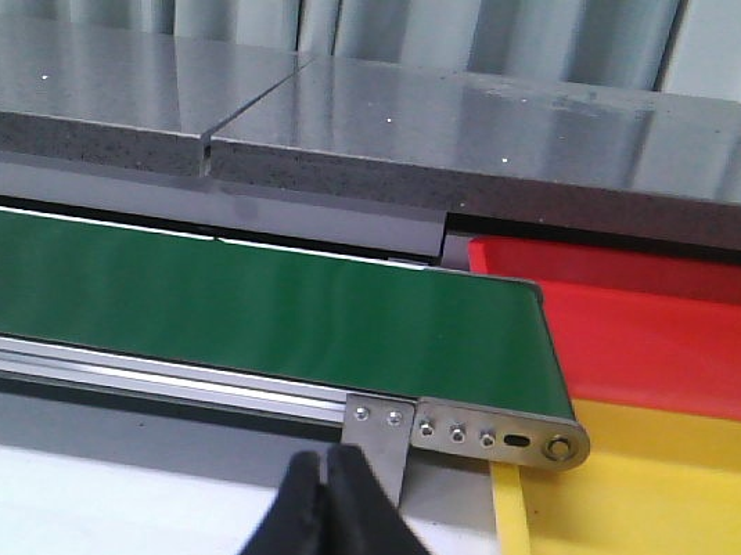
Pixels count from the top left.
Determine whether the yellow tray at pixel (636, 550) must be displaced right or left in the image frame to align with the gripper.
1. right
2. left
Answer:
2
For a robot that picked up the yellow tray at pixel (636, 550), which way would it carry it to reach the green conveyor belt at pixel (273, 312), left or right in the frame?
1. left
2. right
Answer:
1
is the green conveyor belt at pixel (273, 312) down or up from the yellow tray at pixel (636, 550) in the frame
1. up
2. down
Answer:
1
